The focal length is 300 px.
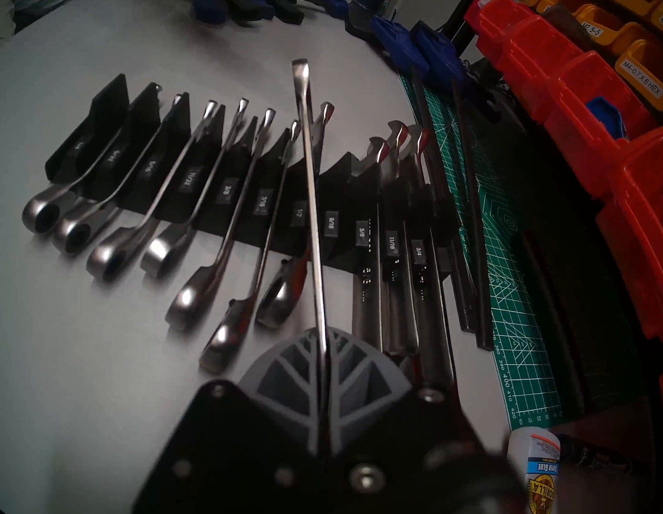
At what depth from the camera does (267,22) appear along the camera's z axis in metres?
0.32

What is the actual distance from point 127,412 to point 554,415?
0.25 meters

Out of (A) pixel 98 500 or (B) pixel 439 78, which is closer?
(A) pixel 98 500

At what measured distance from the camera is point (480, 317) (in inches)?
7.50

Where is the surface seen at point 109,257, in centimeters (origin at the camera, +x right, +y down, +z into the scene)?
(-8.8, 0.1, 10.9)

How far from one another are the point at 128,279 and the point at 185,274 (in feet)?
0.08

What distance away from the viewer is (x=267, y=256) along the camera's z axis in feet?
0.51

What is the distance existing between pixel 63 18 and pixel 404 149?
34.1 centimetres

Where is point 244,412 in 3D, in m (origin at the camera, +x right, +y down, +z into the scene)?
(-0.019, 0.034, 0.063)

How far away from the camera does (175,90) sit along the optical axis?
19.8cm

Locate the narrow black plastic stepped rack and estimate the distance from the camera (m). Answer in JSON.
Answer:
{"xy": [215, 215], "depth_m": 0.140}

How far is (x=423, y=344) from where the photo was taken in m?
0.14

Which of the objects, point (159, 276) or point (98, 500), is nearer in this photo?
point (98, 500)

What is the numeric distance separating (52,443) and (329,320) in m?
0.13

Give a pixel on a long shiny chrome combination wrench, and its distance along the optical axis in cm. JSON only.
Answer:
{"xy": [309, 186], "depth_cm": 13.4}

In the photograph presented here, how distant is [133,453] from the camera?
0.301ft

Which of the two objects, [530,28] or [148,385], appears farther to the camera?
[530,28]

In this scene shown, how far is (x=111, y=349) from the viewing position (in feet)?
0.35

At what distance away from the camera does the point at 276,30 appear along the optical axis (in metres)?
0.32
